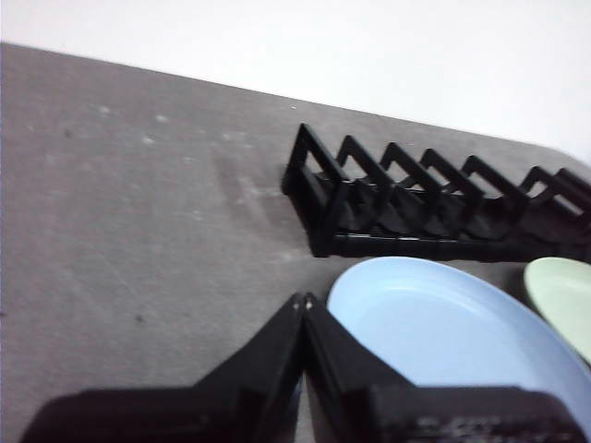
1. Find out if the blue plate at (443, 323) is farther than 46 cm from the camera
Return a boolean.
False
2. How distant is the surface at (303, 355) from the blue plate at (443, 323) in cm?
25.0 cm
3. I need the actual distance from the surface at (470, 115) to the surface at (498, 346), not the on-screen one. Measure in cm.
68.1 cm
